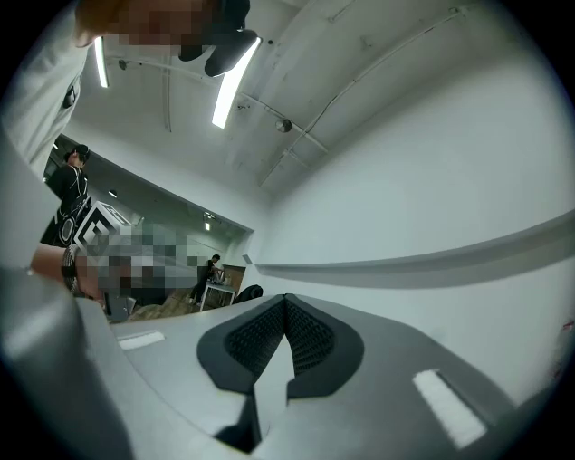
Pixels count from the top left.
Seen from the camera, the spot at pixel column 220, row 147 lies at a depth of 2.4 meters.
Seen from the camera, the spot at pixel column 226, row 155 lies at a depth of 2.6 meters.
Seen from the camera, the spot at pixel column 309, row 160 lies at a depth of 2.1 meters.
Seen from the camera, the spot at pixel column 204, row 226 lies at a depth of 5.6 meters.
